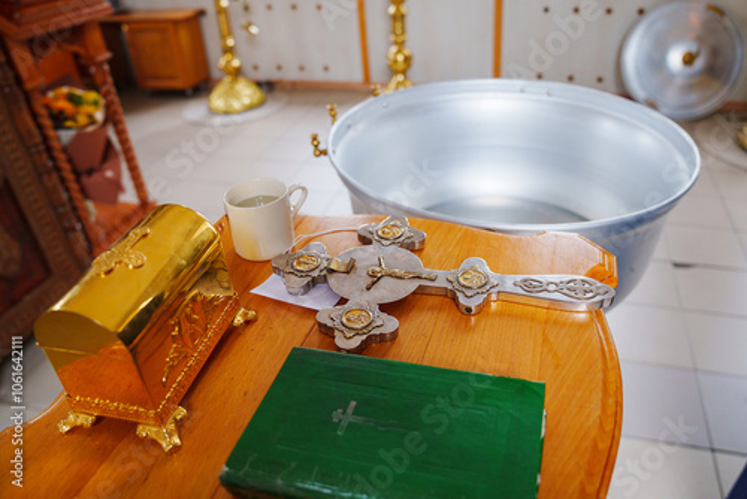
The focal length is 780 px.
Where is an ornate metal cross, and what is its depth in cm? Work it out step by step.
Position in the image: (410, 277)
Edges: (272, 268), (613, 289)
Size in the image = sqrt((613 - 272)^2 + (289 - 268)^2) = 342 px
Physical size ≈ 36.1 cm
Distance = focal length * physical size / size in the image = 780 * 36.1 / 342 = 82.3 cm
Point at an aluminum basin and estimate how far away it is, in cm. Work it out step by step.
Position in the image: (520, 163)
Edges: (329, 139), (690, 184)
Size in the image = sqrt((690 - 329)^2 + (184 - 139)^2) = 364 px
Physical size ≈ 64.5 cm
Distance = focal length * physical size / size in the image = 780 * 64.5 / 364 = 138.2 cm
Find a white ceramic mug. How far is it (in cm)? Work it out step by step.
Position in the image: (262, 217)
Edges: (251, 259), (272, 178)
Size in the image = sqrt((272 - 251)^2 + (259 - 178)^2) = 84 px
Physical size ≈ 9.5 cm
Distance = focal length * physical size / size in the image = 780 * 9.5 / 84 = 88.2 cm
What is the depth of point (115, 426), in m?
0.737
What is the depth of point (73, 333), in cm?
70.0
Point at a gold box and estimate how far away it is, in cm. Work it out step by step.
Position in the image: (142, 324)
Edges: (64, 432), (202, 217)
Size in the image = sqrt((202 - 64)^2 + (432 - 217)^2) = 255 px
Physical size ≈ 23.7 cm
Distance = focal length * physical size / size in the image = 780 * 23.7 / 255 = 72.5 cm
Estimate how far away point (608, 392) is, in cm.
73.3
